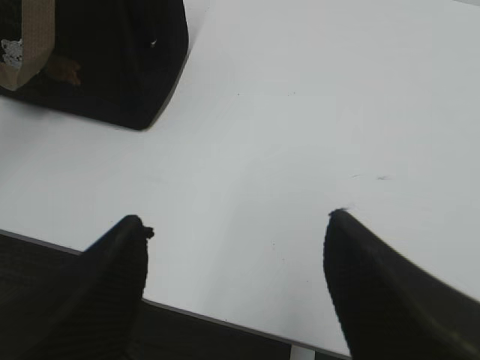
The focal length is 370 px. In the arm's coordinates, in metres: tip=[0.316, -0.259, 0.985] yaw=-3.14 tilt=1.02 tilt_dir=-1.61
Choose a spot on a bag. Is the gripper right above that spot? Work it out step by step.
Bag: pixel (113, 61)
Spot straight below the gripper: (217, 348)
Error right in the picture ≈ -0.107 m
Error up in the picture ≈ 0.240 m
Picture right, in the arm's axes = (cos(yaw), sin(yaw)) = (cos(-3.14), sin(-3.14)) = (-1.000, -0.002)
Picture up, in the arm's axes = (-sin(yaw), cos(yaw)) = (0.002, -1.000)
Move = error right × picture right + error up × picture up = -0.107 × (-1.000, -0.002) + 0.240 × (0.002, -1.000) = (0.107, -0.240) m
New position = tip + move = (0.316, -0.259) + (0.107, -0.240) = (0.423, -0.499) m
Length of the move = √(0.107² + (-0.240)²) = 0.263 m
Lined up (within 0.02 m)? 0.263 ≥ 0.02, so no
